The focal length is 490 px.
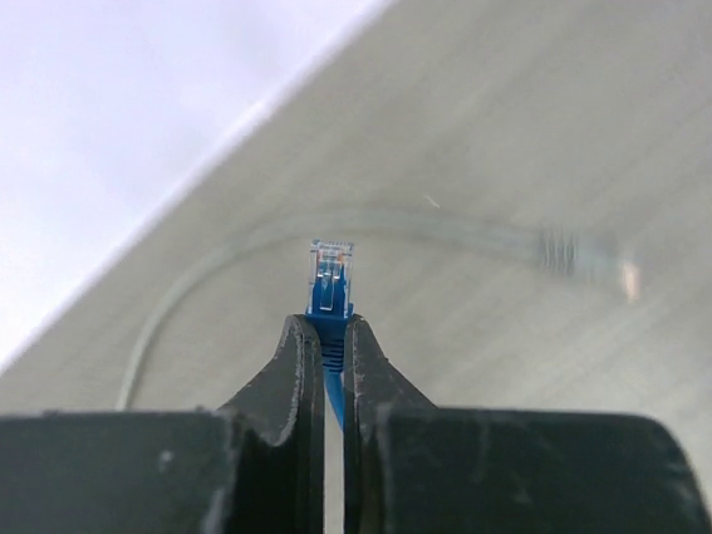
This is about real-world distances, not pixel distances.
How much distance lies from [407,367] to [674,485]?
222 millimetres

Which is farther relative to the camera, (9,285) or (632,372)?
(9,285)

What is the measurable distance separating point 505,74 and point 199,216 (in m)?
0.187

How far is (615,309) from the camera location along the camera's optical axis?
22.2 centimetres

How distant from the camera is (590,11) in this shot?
9.14 inches

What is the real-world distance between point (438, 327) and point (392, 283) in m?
0.032

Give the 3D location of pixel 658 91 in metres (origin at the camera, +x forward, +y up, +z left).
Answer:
(0.223, 0.079, -0.136)

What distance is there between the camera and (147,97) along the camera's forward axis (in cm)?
25.1

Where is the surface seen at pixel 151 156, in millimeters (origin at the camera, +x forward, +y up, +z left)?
(277, 63, 117)

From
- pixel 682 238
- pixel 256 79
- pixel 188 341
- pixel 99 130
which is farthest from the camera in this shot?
pixel 188 341

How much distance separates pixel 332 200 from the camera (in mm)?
267

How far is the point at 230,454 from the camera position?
42mm

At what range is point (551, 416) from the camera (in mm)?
35

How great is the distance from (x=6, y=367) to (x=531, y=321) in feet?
1.146

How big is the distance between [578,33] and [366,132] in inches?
4.37

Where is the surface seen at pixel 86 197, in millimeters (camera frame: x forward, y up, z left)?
(276, 39, 154)

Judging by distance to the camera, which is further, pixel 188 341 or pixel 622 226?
pixel 188 341

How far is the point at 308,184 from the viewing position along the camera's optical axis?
0.894 feet

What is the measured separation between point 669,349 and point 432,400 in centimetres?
17.7

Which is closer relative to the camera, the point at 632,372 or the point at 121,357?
the point at 632,372

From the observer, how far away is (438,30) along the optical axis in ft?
0.836

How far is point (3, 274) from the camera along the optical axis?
28.3cm

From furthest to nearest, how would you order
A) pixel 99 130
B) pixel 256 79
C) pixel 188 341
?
pixel 188 341
pixel 256 79
pixel 99 130
